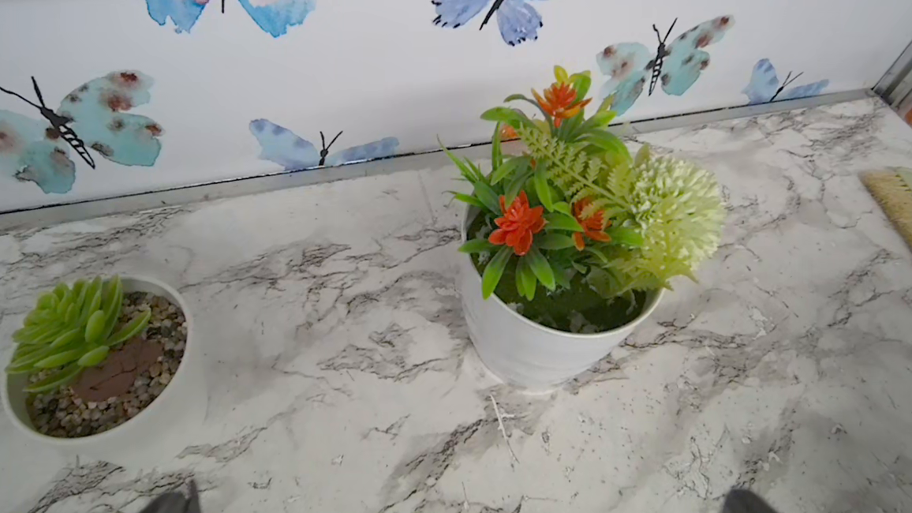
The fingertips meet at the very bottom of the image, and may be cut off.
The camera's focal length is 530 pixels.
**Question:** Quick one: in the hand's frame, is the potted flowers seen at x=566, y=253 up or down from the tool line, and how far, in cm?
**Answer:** down: 5.9 cm

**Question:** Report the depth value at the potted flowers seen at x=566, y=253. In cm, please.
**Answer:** 28.4 cm

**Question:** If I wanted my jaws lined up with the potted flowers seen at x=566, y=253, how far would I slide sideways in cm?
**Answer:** right: 6.4 cm

